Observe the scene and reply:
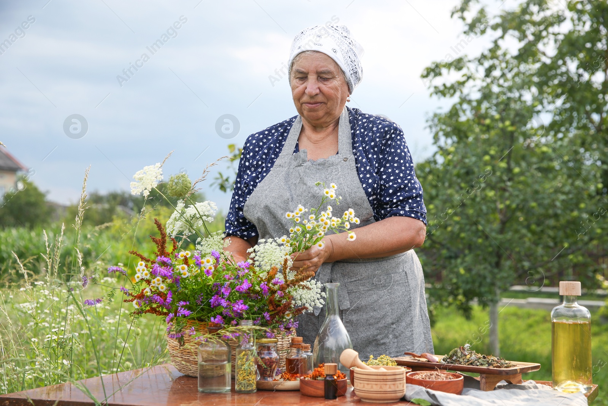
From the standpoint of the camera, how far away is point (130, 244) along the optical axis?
982 centimetres

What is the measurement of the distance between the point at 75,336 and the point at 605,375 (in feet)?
20.2

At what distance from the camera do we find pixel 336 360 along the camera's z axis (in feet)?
5.44

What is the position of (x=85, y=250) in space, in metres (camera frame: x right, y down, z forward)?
(-4.09, 0.89, 10.45)

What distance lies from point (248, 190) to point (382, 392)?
1.16m

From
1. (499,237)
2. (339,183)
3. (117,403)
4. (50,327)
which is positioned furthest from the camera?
(499,237)

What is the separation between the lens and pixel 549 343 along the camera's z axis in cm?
826

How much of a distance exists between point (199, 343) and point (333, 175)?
0.90 meters

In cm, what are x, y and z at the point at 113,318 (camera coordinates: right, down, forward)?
(-136, 82, 399)

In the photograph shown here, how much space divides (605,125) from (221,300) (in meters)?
6.66

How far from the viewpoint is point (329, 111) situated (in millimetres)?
2299

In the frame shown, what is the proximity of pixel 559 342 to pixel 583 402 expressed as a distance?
0.73 ft

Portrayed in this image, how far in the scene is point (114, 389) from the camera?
5.34 ft

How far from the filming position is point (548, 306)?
11.2 metres

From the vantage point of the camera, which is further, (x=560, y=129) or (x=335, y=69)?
(x=560, y=129)

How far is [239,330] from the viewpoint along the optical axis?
1561 mm

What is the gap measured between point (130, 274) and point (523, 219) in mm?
4720

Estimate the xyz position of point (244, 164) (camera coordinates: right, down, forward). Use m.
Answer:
(-0.26, -0.17, 2.48)

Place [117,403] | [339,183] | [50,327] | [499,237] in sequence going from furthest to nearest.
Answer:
1. [499,237]
2. [50,327]
3. [339,183]
4. [117,403]

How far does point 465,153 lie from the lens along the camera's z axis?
588 cm

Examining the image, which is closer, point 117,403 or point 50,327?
point 117,403

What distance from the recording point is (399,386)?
1464 millimetres

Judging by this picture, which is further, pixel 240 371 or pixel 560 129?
pixel 560 129
